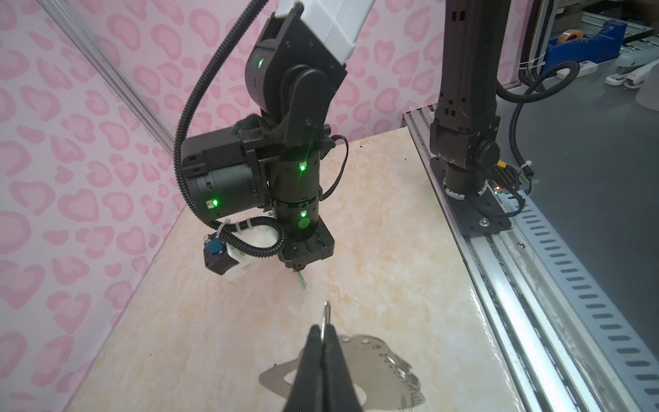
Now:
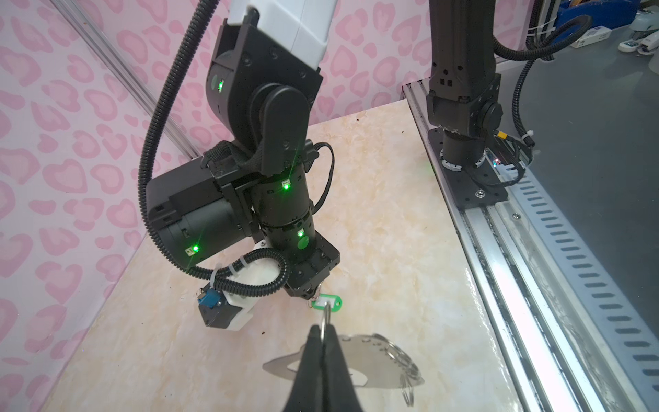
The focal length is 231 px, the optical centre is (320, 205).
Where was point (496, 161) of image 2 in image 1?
[498, 188]
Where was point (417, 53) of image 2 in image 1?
[416, 84]
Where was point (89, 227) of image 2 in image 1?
[99, 255]
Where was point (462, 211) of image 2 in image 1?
[468, 239]
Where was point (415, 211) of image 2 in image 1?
[421, 239]
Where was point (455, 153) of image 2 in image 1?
[457, 182]
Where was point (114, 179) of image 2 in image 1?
[124, 206]
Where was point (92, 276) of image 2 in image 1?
[100, 304]
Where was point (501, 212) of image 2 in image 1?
[506, 241]
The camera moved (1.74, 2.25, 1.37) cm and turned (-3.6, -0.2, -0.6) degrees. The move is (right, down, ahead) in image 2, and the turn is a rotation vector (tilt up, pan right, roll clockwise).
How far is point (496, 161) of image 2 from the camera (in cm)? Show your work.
Match in image 1: (498, 188)
Lens distortion: small
Without the rotation = (498, 188) rotated by (3.6, 0.2, 0.6) degrees = (501, 175)
Parallax in y = 175 - 161 = 14 px
Pixels from centre = 175 - 205 = -30 px
Depth = (focal length * move down - pixels from centre * move ahead) / parallax = (231 * 2.25 - (-30) * 1.37) / 14 = (519.75 - (-41.1)) / 14 = 560.85 / 14 = 40.1 cm
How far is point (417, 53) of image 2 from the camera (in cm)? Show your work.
Match in image 1: (416, 84)
Lens distortion: small, but non-square pixels can throw off triangulation
Estimated depth ≈ 59.9 cm
